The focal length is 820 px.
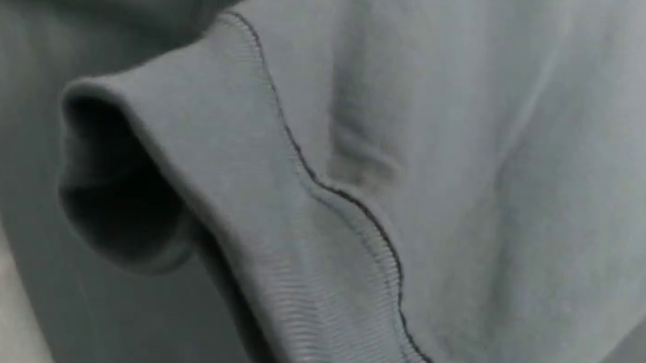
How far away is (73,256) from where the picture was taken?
0.248 metres

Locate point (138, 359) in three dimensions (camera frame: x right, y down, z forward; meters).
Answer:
(-0.058, 0.056, 0.255)

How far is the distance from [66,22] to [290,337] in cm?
16.8

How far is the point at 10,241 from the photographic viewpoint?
243mm

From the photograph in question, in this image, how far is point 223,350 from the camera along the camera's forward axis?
10.36 inches

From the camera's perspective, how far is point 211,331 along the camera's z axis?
10.31 inches

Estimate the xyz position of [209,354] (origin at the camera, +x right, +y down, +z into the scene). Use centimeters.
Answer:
(-3.7, 5.6, 26.2)

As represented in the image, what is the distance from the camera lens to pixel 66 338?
0.815 ft

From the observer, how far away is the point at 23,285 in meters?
0.244

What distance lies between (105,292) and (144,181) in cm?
8.6

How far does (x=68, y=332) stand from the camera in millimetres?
248

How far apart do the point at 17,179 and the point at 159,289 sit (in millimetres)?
54

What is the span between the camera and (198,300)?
10.25 inches

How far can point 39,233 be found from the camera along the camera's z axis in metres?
0.245

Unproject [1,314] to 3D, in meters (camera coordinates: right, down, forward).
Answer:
(-0.096, 0.040, 0.243)
